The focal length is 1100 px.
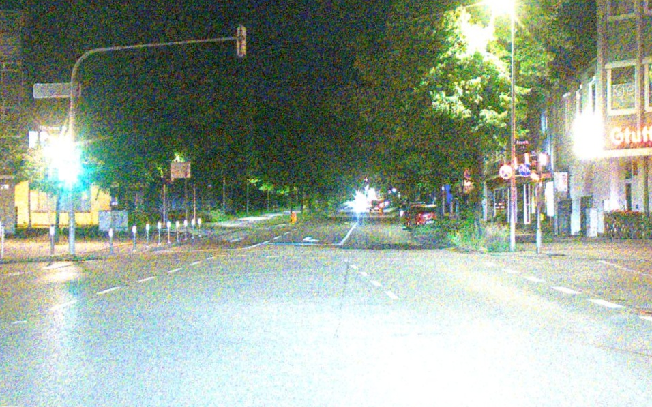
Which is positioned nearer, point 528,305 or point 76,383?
point 76,383

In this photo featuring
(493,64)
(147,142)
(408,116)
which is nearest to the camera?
(493,64)

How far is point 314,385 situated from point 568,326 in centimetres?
585

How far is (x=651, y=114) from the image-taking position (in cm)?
3879

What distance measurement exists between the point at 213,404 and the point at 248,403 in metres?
0.27

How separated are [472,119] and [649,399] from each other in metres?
31.4

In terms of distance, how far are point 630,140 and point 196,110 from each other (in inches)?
1110

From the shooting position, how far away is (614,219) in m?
39.9

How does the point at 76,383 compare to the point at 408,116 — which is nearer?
the point at 76,383

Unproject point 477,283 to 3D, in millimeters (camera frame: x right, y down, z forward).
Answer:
(3081, 1553, 22303)

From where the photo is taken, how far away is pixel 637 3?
39.1 m

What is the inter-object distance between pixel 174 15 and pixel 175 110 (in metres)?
5.30

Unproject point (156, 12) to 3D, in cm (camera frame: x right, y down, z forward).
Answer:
(-930, -998, 6052)

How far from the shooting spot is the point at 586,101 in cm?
4451

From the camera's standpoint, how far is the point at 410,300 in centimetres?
1788

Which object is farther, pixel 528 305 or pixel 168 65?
pixel 168 65

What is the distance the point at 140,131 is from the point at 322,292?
4037 cm

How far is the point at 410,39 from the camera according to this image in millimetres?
40348

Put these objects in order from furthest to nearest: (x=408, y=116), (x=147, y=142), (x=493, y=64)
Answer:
(x=147, y=142), (x=408, y=116), (x=493, y=64)

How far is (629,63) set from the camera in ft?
129

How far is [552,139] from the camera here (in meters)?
51.7

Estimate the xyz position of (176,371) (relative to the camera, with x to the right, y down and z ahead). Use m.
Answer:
(-1.35, 1.45, 10.03)

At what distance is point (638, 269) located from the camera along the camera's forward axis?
26.3 metres
